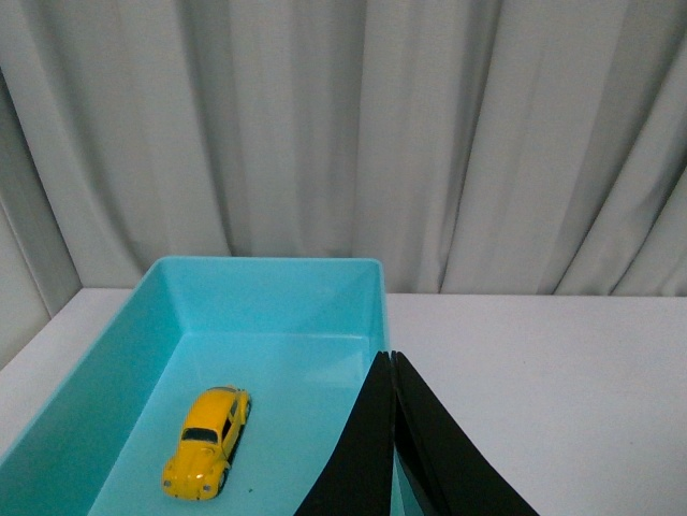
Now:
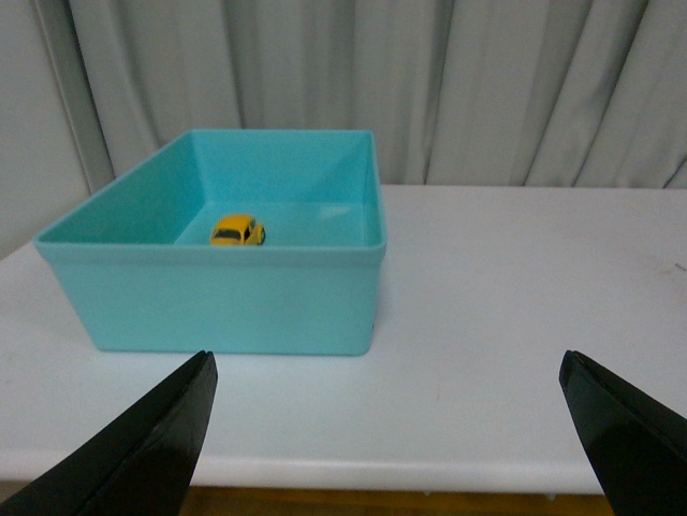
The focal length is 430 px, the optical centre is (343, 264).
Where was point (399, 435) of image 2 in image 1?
hidden
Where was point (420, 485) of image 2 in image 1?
out of view
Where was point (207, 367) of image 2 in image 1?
on the gripper
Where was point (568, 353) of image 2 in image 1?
on the gripper
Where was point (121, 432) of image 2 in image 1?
on the gripper
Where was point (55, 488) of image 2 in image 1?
on the gripper
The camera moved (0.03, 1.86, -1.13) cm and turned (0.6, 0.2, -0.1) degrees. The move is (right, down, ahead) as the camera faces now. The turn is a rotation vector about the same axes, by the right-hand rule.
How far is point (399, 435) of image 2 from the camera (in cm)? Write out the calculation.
Match in image 1: hidden, so can't triangulate
Estimated depth: about 29.3 cm
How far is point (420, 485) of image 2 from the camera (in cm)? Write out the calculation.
Match in image 1: out of view, so can't triangulate
Estimated depth: about 27.9 cm
